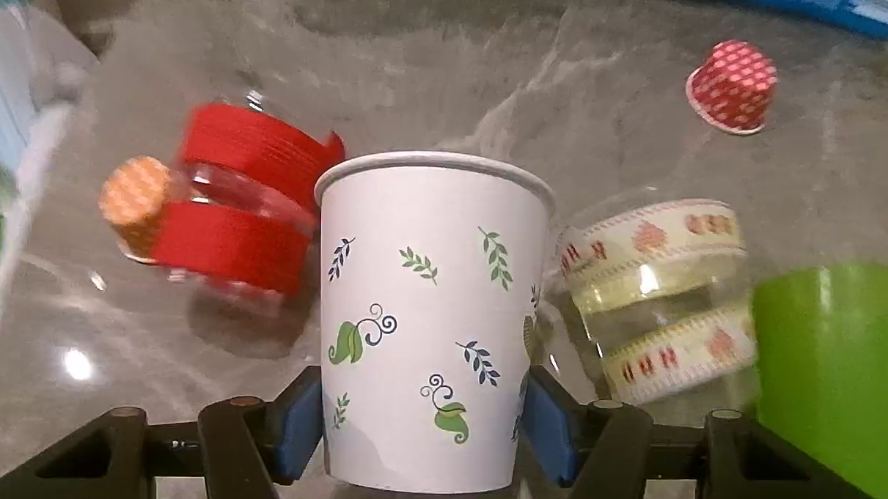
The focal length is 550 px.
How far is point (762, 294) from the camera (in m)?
0.17
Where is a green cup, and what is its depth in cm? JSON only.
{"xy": [836, 330], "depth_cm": 14.3}
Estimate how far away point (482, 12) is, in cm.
30.6
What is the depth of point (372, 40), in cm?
30.0
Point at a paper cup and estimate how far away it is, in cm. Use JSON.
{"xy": [433, 241], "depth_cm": 11.7}
